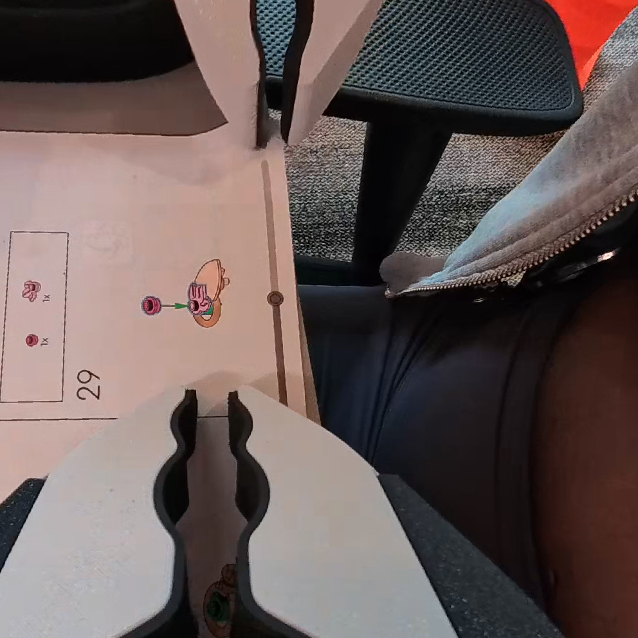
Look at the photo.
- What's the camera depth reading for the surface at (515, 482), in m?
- 0.189 m
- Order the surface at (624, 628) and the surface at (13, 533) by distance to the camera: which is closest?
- The surface at (13, 533)
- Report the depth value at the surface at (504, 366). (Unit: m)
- 0.223 m
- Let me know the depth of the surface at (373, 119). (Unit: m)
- 0.316 m
